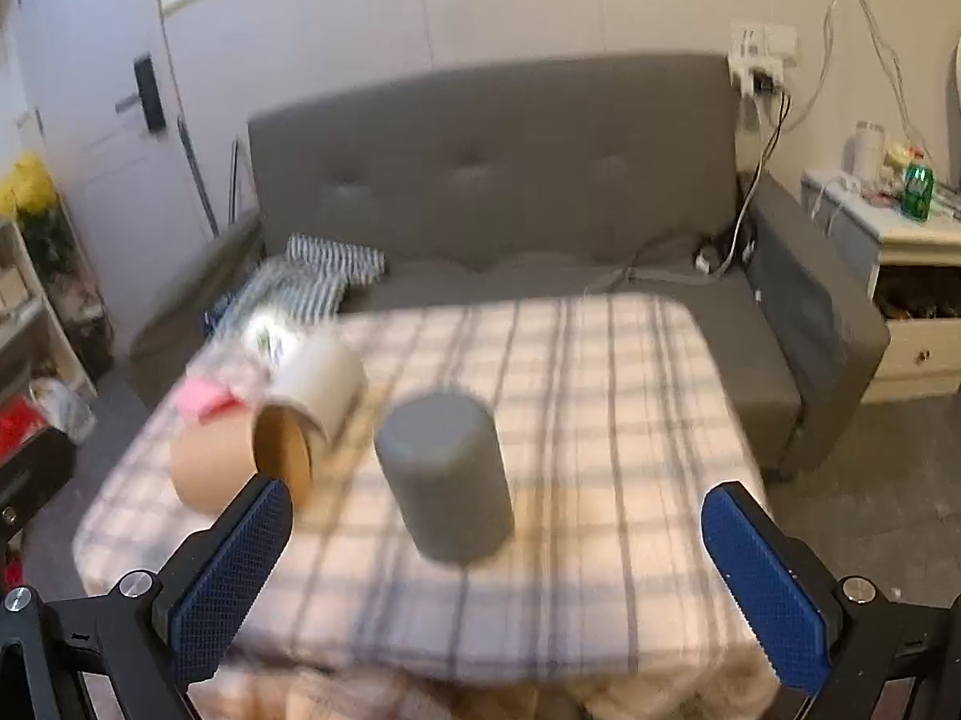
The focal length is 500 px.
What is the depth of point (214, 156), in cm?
121.7
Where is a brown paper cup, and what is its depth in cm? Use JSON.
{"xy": [217, 456], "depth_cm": 29.9}
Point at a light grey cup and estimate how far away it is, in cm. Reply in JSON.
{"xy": [439, 456], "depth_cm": 24.3}
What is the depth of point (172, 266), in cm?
147.7
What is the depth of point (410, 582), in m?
0.284
